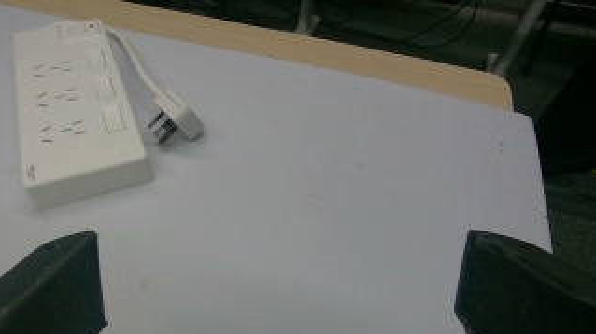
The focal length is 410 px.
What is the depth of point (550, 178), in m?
1.139
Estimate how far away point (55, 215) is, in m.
0.285
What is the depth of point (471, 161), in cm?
32.2
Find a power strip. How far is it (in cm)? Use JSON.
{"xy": [83, 148], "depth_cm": 29.2}
